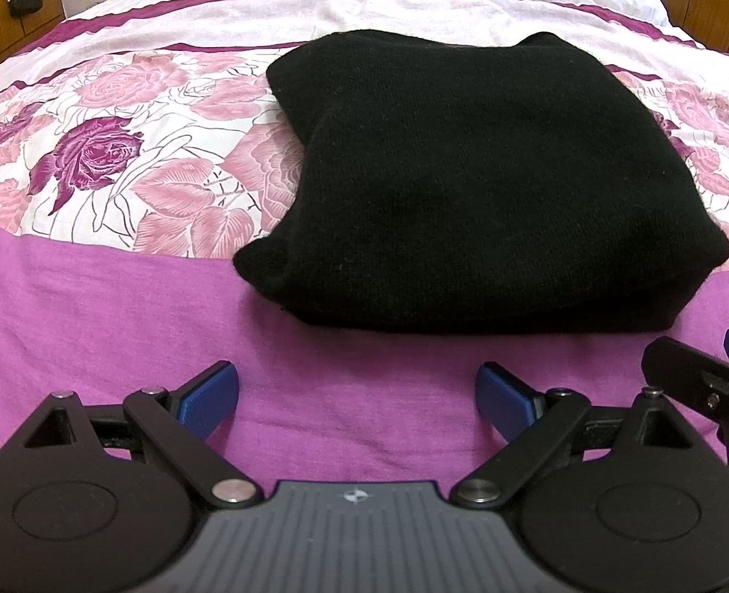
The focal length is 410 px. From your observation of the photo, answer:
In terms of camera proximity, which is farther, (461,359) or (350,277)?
(461,359)

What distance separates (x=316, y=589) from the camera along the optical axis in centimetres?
4.1

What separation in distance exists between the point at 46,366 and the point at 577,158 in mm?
242

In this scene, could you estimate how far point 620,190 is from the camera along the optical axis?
0.441ft

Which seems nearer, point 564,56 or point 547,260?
point 547,260

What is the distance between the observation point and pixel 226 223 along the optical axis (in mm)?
190

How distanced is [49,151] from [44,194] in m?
0.056

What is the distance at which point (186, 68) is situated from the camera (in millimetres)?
307

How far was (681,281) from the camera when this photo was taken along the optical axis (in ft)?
0.449

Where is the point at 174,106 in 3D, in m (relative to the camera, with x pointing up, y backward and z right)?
(0.137, -0.257, -0.139)

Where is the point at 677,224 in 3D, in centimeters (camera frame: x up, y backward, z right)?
(2.5, -12.3, 11.9)

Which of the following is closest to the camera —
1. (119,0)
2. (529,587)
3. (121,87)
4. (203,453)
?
(529,587)

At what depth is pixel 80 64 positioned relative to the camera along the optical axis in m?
0.341

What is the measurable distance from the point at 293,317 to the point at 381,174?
0.216 ft

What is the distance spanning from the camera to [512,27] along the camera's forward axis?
0.381 m

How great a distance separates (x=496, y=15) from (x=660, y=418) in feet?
1.572

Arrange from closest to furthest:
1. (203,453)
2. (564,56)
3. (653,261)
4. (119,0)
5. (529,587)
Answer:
(529,587), (203,453), (653,261), (564,56), (119,0)

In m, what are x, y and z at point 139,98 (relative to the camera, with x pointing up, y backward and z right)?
(0.156, -0.269, -0.180)

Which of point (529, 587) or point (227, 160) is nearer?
point (529, 587)

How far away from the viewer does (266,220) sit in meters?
0.191

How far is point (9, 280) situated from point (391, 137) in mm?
208

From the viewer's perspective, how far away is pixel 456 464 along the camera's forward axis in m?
0.135

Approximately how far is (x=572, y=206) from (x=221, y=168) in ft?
0.581
